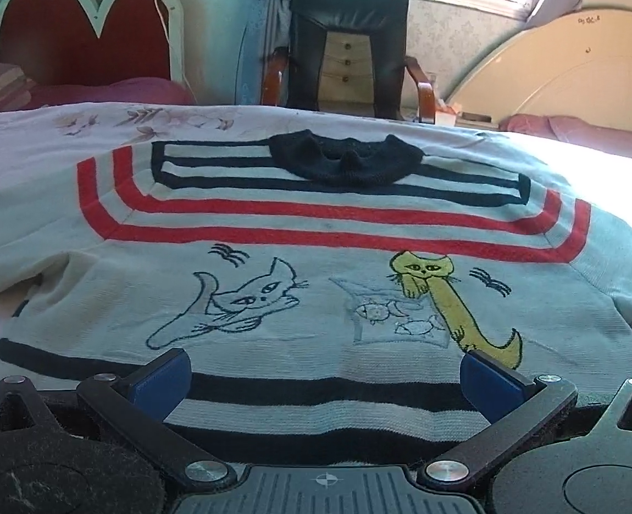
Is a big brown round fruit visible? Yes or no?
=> No
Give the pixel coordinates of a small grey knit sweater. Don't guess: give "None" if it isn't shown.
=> column 316, row 291
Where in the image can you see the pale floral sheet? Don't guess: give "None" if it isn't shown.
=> column 51, row 131
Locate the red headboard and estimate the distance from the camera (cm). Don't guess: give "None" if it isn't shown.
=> column 79, row 33, 137.5 centimetres
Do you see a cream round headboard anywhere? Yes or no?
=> Yes
